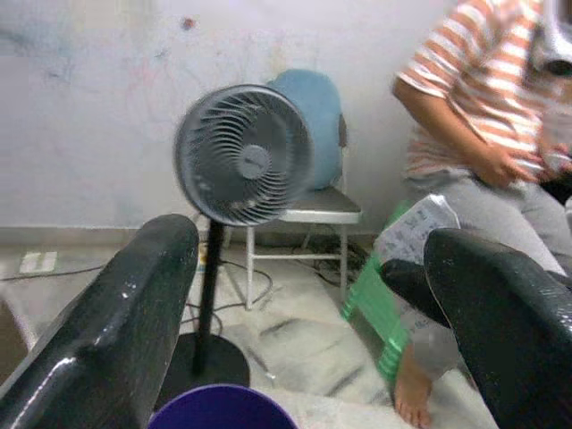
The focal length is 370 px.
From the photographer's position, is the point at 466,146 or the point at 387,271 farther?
the point at 466,146

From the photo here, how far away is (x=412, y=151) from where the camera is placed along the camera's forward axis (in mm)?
1072

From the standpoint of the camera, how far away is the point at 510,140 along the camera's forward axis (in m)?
0.950

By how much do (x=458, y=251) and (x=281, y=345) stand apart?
1.124 meters

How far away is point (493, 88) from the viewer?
92.5cm

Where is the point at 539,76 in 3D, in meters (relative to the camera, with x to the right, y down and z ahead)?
(0.649, -0.358, 0.940)

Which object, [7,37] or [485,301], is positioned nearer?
[485,301]

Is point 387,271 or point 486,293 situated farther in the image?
point 387,271

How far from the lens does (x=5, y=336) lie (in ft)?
1.049

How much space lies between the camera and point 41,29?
40.36 inches

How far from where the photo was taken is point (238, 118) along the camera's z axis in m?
0.620

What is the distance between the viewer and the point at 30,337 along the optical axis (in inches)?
14.48

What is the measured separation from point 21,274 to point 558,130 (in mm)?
1616

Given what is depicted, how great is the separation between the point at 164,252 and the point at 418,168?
1040 millimetres

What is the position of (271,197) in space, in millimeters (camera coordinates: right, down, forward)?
(-35, -32, 692)

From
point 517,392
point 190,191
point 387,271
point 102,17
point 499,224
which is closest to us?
point 517,392

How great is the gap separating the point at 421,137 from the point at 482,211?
0.278 m

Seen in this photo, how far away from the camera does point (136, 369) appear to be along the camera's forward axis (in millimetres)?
64

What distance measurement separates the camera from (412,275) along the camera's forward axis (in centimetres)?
20.5

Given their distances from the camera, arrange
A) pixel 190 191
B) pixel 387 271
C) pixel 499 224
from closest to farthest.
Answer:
pixel 387 271, pixel 190 191, pixel 499 224

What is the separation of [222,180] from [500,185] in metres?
0.680

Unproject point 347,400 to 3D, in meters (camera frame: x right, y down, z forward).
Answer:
(0.161, 0.526, 1.016)

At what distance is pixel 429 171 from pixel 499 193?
7.00 inches
